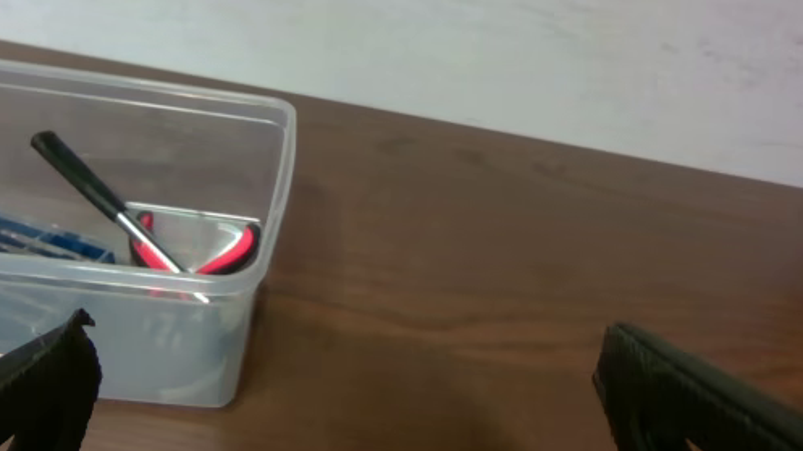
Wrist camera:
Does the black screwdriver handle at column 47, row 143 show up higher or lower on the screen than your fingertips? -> higher
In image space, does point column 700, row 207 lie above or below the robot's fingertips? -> above
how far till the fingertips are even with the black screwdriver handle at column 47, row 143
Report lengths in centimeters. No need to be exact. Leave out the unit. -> 23
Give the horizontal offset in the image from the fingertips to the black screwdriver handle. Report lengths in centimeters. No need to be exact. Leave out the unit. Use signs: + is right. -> -19
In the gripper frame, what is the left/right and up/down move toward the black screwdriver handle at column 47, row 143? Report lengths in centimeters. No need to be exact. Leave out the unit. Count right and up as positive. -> [-19, -5]
